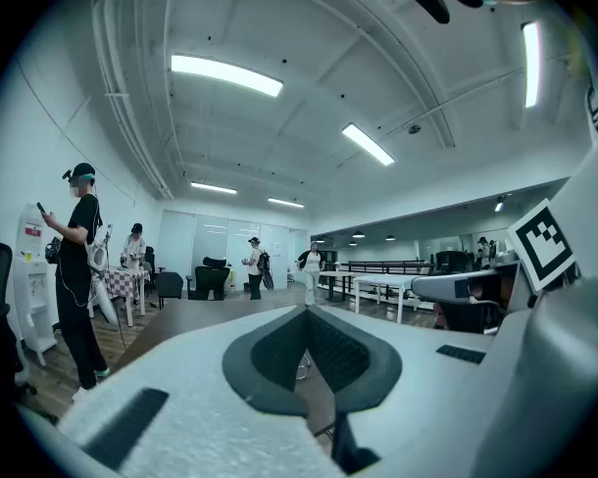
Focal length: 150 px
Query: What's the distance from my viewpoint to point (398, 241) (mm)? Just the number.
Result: 4168
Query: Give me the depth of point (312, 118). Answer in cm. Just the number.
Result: 225.0
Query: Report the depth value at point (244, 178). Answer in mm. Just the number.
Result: 4192
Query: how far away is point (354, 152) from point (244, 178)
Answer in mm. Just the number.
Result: 3208
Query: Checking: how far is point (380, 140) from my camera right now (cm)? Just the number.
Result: 230.0
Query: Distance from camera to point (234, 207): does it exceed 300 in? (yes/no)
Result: no
